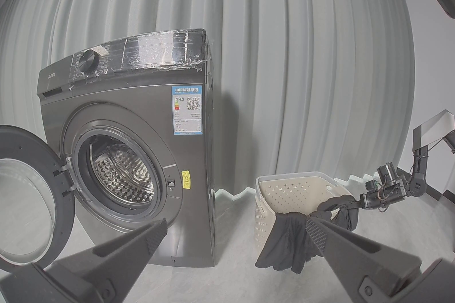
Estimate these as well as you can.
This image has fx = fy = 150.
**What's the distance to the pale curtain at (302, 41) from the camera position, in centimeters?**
about 75.9 centimeters

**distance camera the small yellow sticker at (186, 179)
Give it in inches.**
about 14.7 inches

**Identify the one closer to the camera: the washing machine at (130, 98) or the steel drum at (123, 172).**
the washing machine

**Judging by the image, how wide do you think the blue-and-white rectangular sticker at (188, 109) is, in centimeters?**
about 6.8 centimeters

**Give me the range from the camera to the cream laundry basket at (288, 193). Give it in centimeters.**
about 70.5 centimeters

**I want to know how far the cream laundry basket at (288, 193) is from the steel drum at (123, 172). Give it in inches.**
about 31.9 inches

